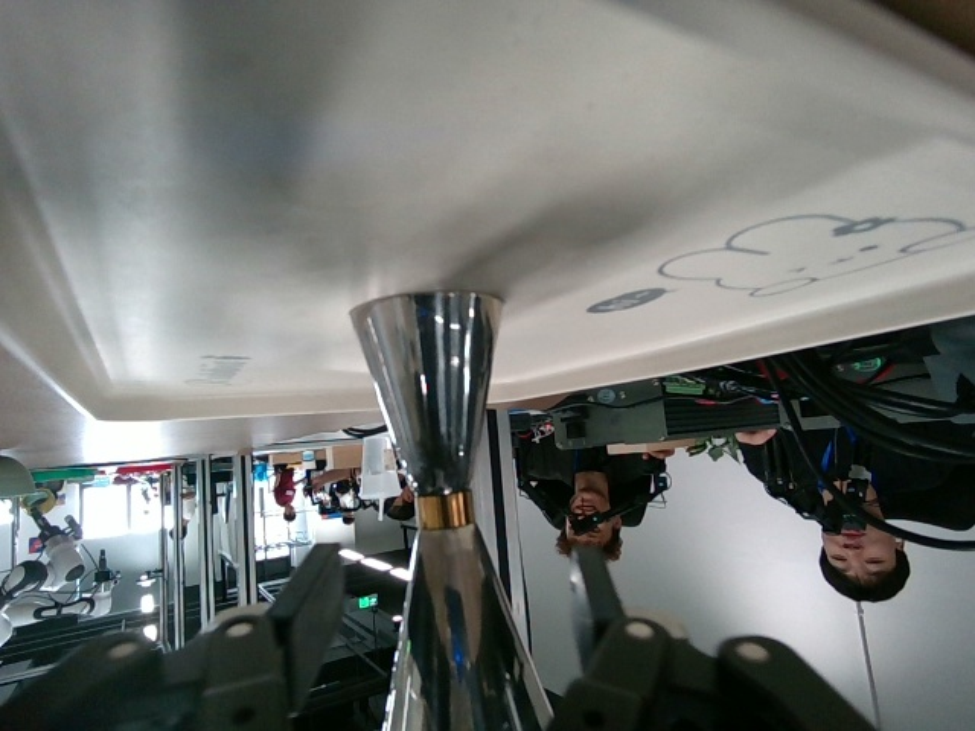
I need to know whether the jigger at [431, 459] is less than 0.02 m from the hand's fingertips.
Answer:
No.
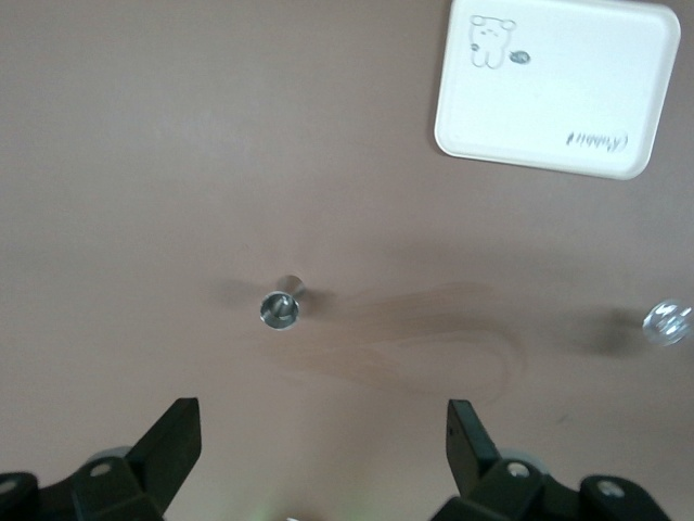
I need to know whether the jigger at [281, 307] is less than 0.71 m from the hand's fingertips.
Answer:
Yes.
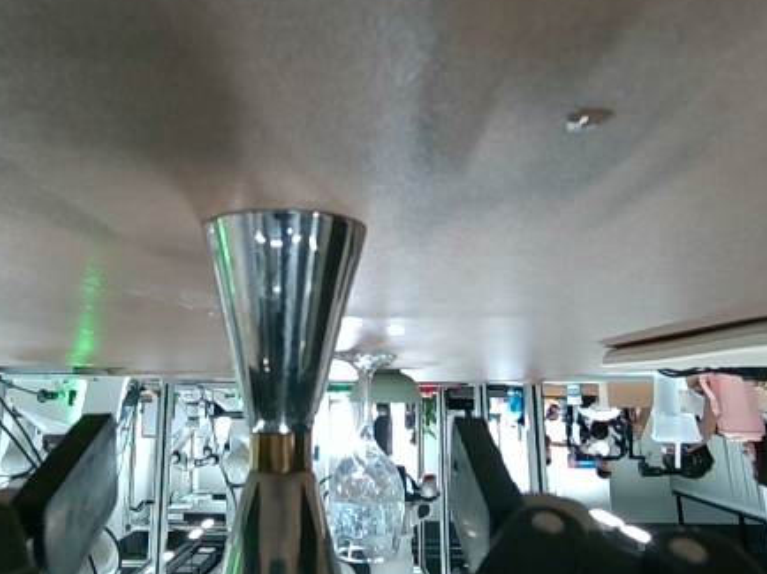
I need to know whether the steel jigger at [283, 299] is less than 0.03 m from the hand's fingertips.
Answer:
No.
